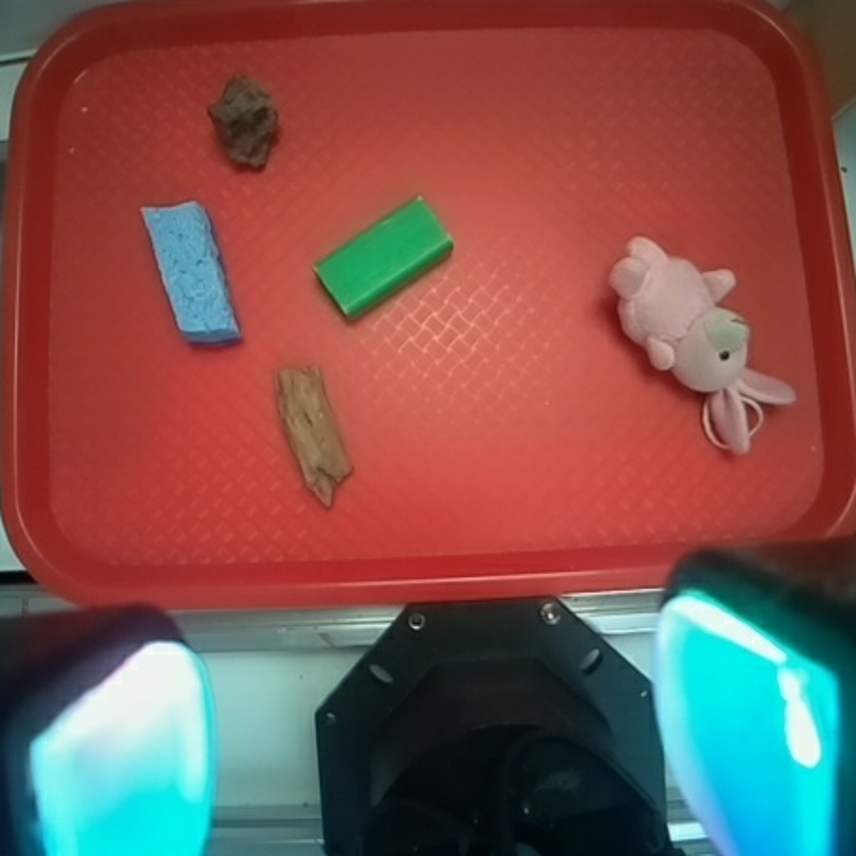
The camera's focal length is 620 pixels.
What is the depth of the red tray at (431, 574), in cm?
30.3
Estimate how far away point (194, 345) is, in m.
0.304
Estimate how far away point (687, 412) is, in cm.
30.2
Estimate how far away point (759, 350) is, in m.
0.305
